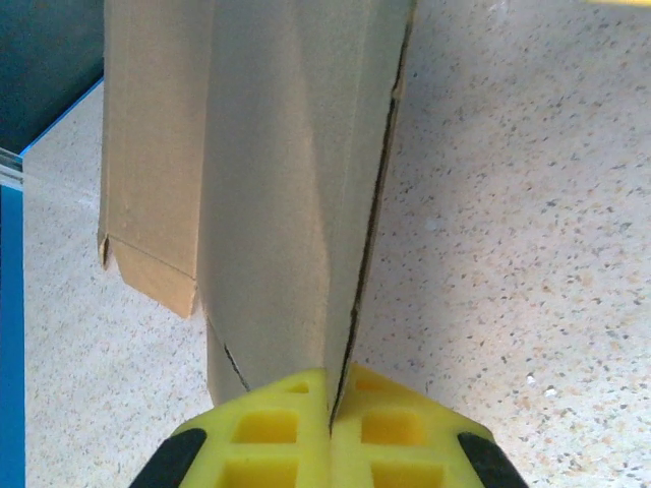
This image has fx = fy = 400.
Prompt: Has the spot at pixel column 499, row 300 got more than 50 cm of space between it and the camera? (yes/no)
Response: No.

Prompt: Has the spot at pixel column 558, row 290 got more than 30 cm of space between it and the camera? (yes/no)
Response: No.

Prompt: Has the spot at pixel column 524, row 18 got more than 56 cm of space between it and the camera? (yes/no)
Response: No.

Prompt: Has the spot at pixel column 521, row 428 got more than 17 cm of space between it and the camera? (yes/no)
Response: Yes.

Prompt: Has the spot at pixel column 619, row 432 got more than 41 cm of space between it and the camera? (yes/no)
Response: No.

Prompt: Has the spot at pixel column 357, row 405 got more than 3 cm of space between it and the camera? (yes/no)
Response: Yes.

